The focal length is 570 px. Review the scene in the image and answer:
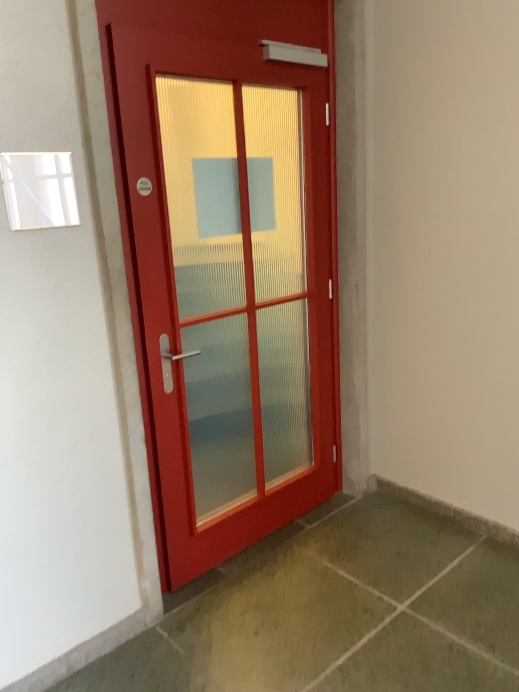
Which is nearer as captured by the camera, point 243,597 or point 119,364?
point 119,364

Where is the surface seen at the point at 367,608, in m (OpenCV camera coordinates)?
(0.42, 1.03, 2.19)

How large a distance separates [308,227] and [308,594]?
155 cm

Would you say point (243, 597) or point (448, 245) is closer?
point (243, 597)

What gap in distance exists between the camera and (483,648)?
6.47 feet

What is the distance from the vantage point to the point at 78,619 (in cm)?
200

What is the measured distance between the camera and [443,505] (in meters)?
2.77

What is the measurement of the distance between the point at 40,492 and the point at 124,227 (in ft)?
3.01

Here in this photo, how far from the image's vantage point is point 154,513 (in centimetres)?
212

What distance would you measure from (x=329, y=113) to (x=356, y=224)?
0.50 meters

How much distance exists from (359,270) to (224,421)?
0.97 meters

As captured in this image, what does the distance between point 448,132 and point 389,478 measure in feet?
5.60

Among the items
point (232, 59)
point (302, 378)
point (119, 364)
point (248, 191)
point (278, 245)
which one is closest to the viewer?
point (119, 364)

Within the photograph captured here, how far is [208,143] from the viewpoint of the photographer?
2186mm

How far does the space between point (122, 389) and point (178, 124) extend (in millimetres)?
974

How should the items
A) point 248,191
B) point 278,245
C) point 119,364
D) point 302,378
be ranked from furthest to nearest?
point 302,378, point 278,245, point 248,191, point 119,364

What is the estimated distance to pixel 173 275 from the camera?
216 centimetres

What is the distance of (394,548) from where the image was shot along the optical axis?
2547 millimetres

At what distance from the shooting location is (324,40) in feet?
8.18

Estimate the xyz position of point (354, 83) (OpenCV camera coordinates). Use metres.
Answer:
(0.42, -1.12, 2.52)

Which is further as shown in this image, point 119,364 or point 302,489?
point 302,489

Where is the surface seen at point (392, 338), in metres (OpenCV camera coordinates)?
(0.66, 0.00, 2.83)

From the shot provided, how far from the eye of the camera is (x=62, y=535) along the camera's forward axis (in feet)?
6.27
